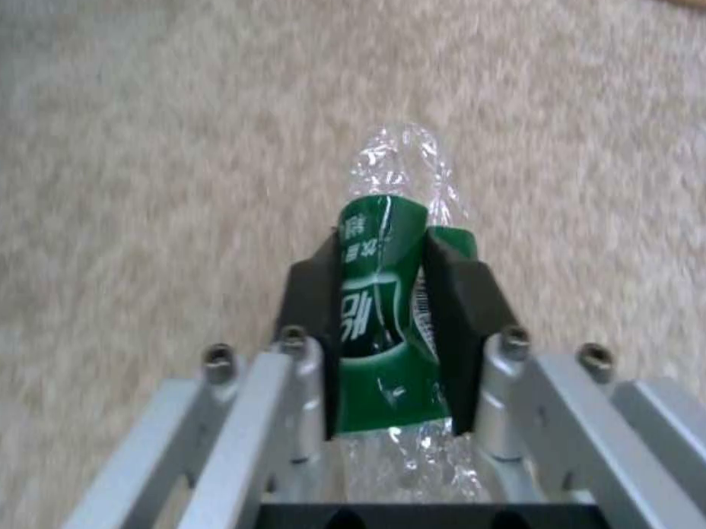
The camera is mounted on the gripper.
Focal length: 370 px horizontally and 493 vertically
[request] Depth reading at the point at (x=362, y=83)? Answer in inches. Number only.
[reply] 9.1
[request] Please compute the straight-line distance between the point at (x=362, y=83) and the point at (x=529, y=106). Answer in inches. Number only.
[reply] 4.1
[request] How far does the point at (x=23, y=284) lie from the point of view of this shot? Answer in inches. Number only.
[reply] 6.5
[request] Does the point at (x=408, y=47) or the point at (x=103, y=342) sit farther from the camera?
[reply] point at (x=408, y=47)
[request] What's the depth of the point at (x=571, y=391) in this frame? Answer in inches. Number only.
[reply] 2.7
[request] How far is the point at (x=23, y=284) to the point at (x=571, y=391)? Answer in inches. Number only.
[reply] 8.5
[request] the depth at the point at (x=529, y=106)? Answer in inches. Number only.
[reply] 9.0
